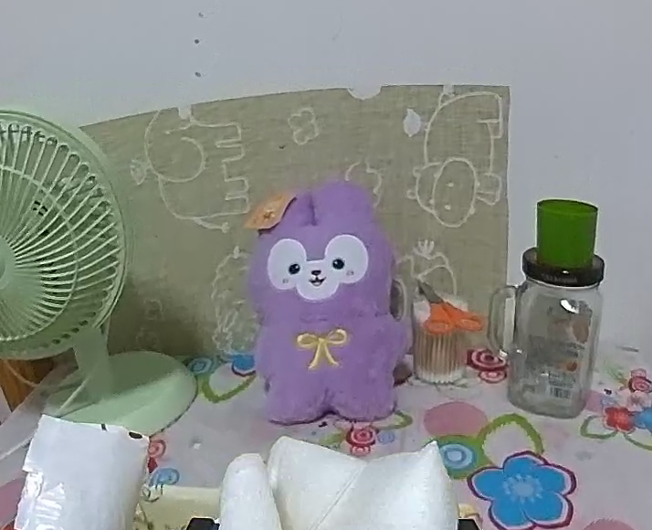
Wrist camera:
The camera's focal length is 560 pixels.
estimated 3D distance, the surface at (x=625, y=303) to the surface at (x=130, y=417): 538 mm
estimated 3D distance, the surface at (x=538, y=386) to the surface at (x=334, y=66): 353 mm
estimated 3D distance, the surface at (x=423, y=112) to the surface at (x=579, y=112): 157 mm
